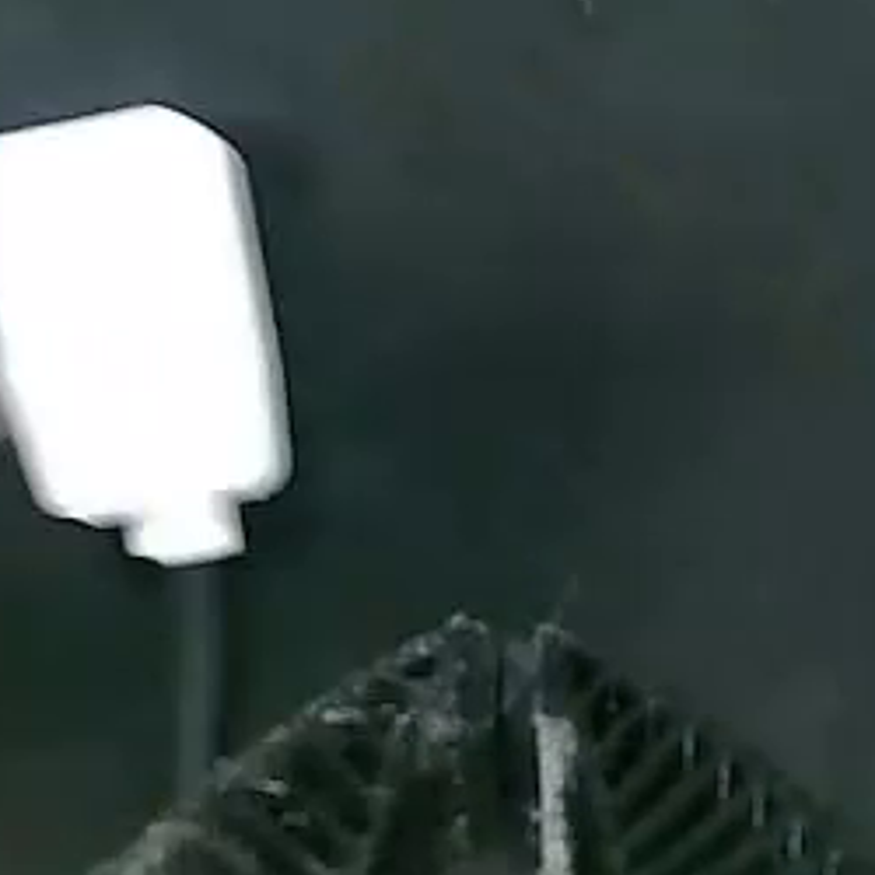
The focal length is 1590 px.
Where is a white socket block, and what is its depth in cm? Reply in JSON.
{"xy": [124, 320], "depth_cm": 20.0}
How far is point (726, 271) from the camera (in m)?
0.225
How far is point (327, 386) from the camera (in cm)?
22.1
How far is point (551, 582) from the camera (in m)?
0.227
